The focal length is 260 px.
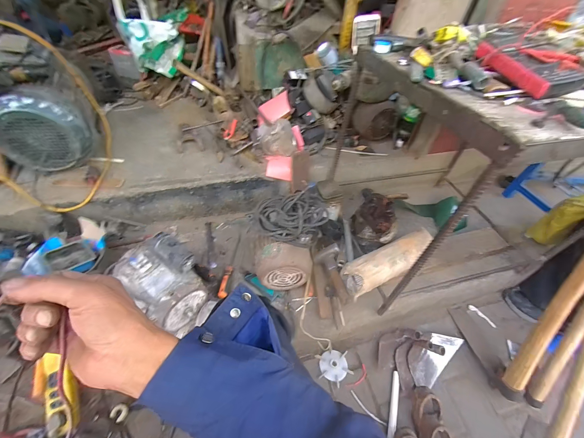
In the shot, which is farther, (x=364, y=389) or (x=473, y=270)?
(x=473, y=270)

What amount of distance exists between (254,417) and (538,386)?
1.072 m

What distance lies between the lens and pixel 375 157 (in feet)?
3.633

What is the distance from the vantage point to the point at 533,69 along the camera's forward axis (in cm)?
45.6

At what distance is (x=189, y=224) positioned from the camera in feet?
3.510

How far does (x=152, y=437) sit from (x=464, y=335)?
1111 mm

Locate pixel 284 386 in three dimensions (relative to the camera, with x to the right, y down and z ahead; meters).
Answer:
(-0.008, 0.175, 0.266)

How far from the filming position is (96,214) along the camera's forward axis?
34.26 inches

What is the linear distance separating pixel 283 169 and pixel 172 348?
0.851 metres

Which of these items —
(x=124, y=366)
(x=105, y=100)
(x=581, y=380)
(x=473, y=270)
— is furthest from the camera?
(x=105, y=100)

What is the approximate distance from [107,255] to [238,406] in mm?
895

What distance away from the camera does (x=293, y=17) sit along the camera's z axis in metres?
1.098

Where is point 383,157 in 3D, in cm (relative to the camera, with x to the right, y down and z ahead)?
(39.5, -26.8, 110.6)

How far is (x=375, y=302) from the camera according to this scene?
808 mm

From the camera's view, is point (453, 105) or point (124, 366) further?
point (453, 105)

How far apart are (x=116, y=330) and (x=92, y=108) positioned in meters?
1.068

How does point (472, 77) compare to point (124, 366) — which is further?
point (472, 77)

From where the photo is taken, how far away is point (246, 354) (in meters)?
0.269

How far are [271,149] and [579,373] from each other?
1036 mm

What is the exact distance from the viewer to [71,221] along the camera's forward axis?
850 mm

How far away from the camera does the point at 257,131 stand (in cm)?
106.2

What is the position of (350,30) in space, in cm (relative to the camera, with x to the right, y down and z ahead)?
(27.4, -89.3, 120.8)

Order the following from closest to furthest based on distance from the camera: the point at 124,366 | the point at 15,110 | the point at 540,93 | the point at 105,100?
the point at 124,366
the point at 540,93
the point at 15,110
the point at 105,100
